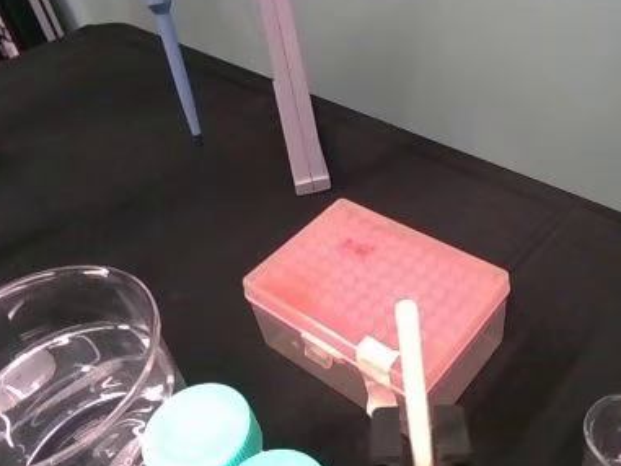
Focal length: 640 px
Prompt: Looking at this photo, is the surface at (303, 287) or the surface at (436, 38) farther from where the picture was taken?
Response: The surface at (436, 38).

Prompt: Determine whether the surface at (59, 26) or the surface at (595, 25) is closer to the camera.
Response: The surface at (595, 25).

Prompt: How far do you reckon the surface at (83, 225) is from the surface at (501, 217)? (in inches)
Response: 12.0in.

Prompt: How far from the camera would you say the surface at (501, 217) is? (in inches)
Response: 16.9in.

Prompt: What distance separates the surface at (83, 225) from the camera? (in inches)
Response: 19.6in.

